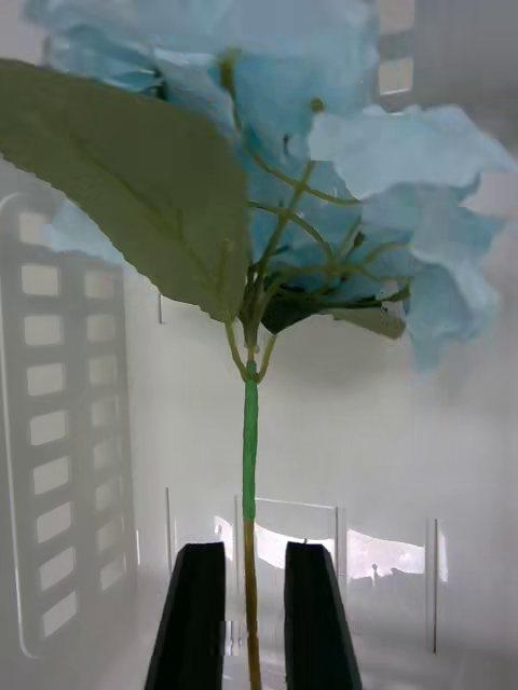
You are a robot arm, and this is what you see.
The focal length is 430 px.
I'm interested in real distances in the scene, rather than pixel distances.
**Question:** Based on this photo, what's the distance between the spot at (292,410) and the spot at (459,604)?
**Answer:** 129 mm.

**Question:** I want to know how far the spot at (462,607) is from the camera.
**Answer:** 213 mm.

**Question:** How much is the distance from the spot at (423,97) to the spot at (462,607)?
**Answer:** 249 mm.

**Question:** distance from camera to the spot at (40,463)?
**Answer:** 210 mm.

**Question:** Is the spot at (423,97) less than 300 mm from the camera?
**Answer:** Yes.

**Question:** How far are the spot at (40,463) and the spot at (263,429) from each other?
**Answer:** 117 mm.

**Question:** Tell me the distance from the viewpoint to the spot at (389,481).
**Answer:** 222 mm.

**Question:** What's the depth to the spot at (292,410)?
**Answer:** 237 mm.

